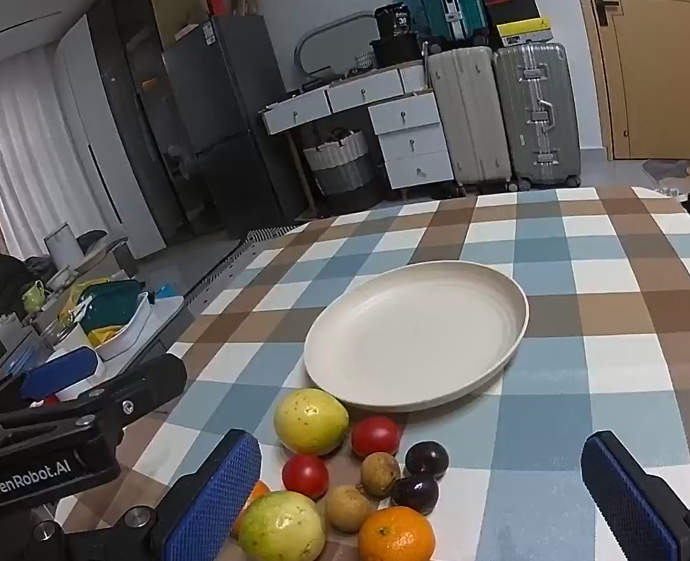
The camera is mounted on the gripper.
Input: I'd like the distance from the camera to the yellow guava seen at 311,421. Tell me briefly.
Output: The camera sees the yellow guava seen at 311,421 at a depth of 27.1cm.
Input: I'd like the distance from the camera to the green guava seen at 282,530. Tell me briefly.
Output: The camera sees the green guava seen at 282,530 at a depth of 19.2cm.
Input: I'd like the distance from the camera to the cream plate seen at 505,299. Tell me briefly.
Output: The camera sees the cream plate seen at 505,299 at a depth of 36.2cm.
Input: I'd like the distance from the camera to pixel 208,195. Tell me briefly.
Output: The camera sees pixel 208,195 at a depth of 310.4cm.
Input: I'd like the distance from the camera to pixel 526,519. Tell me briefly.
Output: The camera sees pixel 526,519 at a depth of 18.5cm.
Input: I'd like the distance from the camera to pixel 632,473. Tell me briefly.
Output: The camera sees pixel 632,473 at a depth of 6.6cm.
